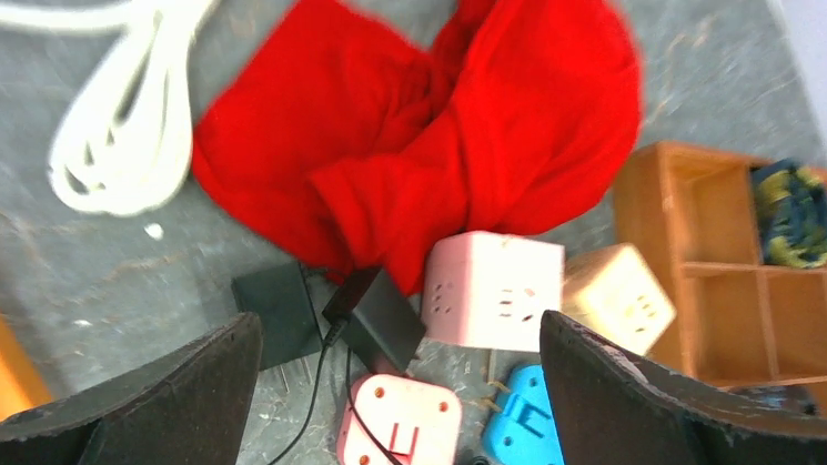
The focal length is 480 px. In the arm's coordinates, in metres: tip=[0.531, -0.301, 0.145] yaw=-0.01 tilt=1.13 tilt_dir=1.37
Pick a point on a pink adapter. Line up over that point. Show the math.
Pink adapter: at (493, 278)
Spot straight below the gripper: (329, 339)
Gap right in the image ≈ 0.079 m
Gap up in the image ≈ 0.032 m
Image right, in the arm's axes = (cos(yaw), sin(yaw)) = (cos(-0.01), sin(-0.01)) = (1.000, -0.010)
Image up, in the arm's axes = (-sin(yaw), cos(yaw)) = (0.010, 1.000)
Move = gap right × image right + gap up × image up = 0.079 × (1.000, -0.010) + 0.032 × (0.010, 1.000) = (0.079, 0.031) m
Target = tip + move = (0.531, -0.301) + (0.079, 0.031) = (0.610, -0.270) m
Distance to move = √(0.079² + 0.031²) = 0.085 m
Lined up to begin with (within 0.02 m)? 0.085 ≥ 0.02, so no
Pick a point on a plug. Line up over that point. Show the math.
Plug: at (520, 438)
Spot straight below the gripper: (329, 339)
Gap right in the image ≈ 0.125 m
Gap up in the image ≈ -0.056 m
Image right, in the arm's axes = (cos(yaw), sin(yaw)) = (cos(-0.01), sin(-0.01)) = (1.000, -0.010)
Image up, in the arm's axes = (-sin(yaw), cos(yaw)) = (0.010, 1.000)
Move = gap right × image right + gap up × image up = 0.125 × (1.000, -0.010) + (-0.056) × (0.010, 1.000) = (0.124, -0.057) m
Target = tip + move = (0.531, -0.301) + (0.124, -0.057) = (0.655, -0.358) m
Distance to move = √(0.124² + (-0.057)²) = 0.136 m
Lined up to begin with (within 0.02 m)? 0.136 ≥ 0.02, so no
